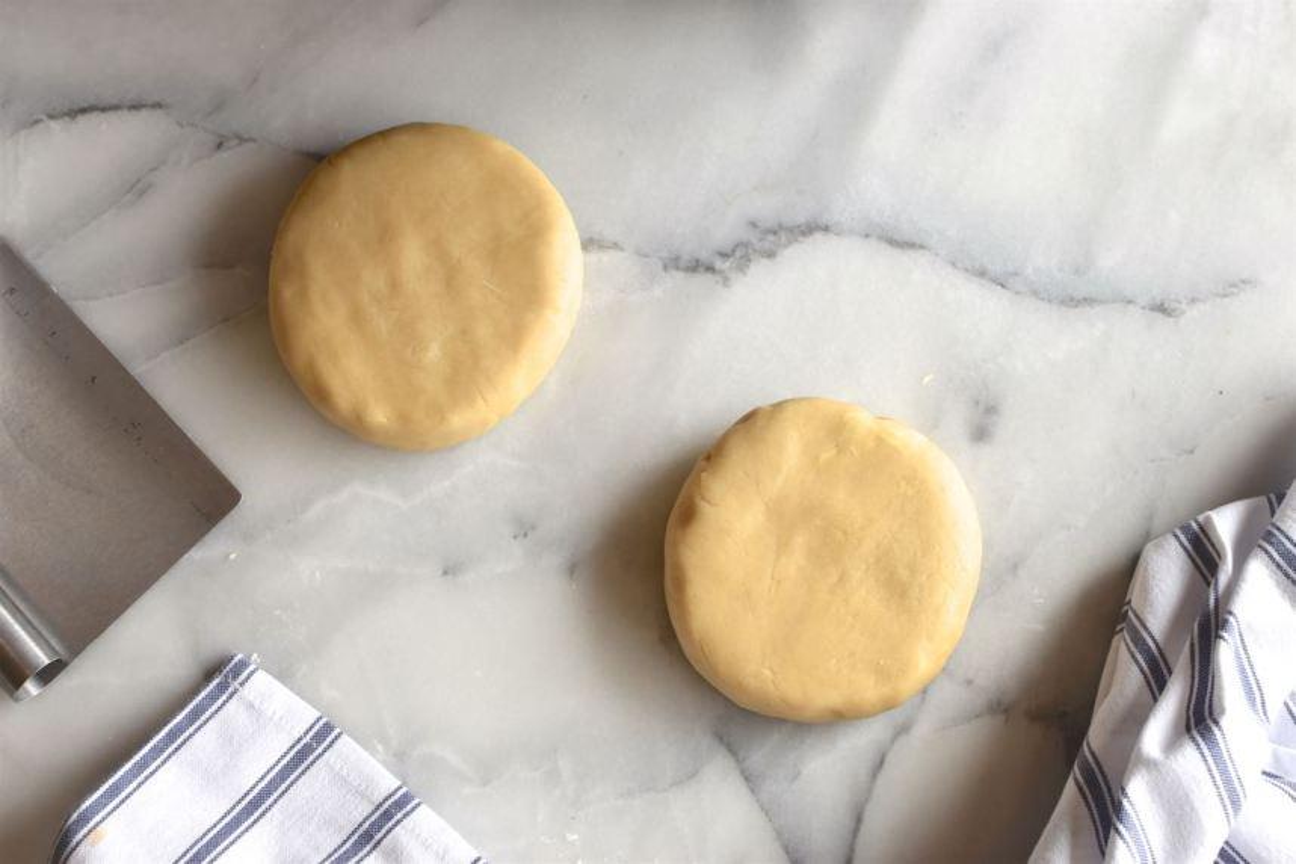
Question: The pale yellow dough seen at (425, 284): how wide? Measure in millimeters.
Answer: 115 mm

